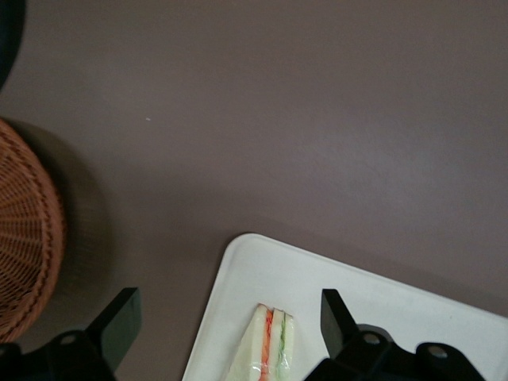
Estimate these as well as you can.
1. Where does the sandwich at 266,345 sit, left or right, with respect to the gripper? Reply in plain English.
With the gripper as reference, the sandwich at 266,345 sits to the right.
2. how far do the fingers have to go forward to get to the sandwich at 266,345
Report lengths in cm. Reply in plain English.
The approach-axis offset between the TCP and the sandwich at 266,345 is 16.8 centimetres.
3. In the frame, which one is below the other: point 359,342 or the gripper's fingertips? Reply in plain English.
Point 359,342 appears below the gripper's fingertips in the frame.
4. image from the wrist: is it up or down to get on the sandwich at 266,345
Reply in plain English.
For the jaws to point directly at the sandwich at 266,345, the camera frame direction is down.
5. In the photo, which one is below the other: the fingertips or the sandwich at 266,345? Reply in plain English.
In the photo, the sandwich at 266,345 is below the fingertips.
